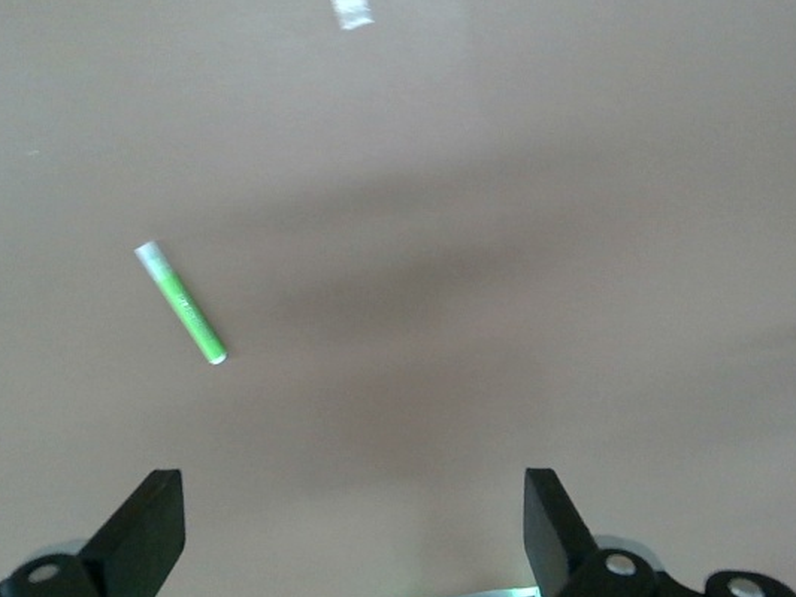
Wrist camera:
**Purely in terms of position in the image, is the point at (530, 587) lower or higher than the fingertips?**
lower

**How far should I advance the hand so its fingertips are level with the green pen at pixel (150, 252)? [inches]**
14.4 inches

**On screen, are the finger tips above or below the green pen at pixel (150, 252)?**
below

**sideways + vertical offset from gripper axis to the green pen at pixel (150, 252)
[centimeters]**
21.0 centimeters to the left, 4.0 centimeters up

